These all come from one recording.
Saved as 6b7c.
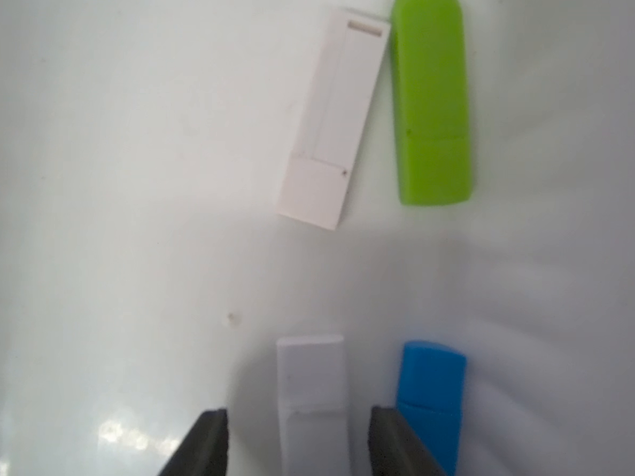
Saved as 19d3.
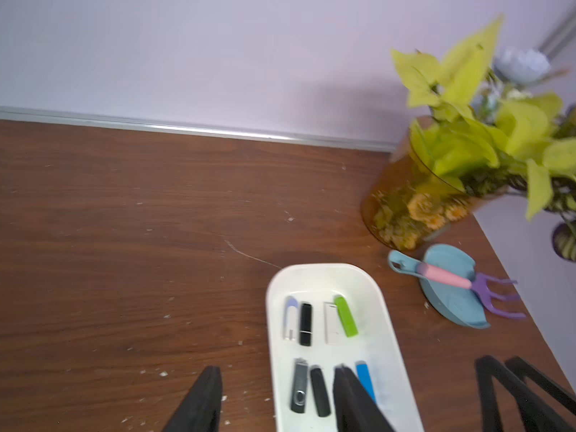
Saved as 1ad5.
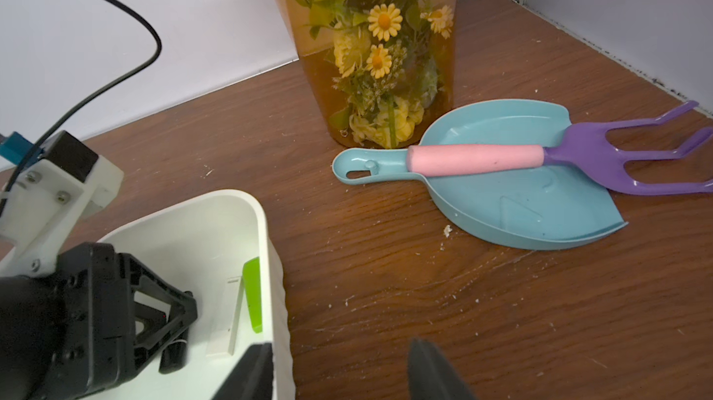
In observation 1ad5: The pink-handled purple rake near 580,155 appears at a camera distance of 10.1 inches.
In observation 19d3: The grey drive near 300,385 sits 10.4 inches from the gripper's fingertips.
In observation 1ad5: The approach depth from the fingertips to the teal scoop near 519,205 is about 6.2 inches.
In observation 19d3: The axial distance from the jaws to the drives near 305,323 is 7.7 inches.
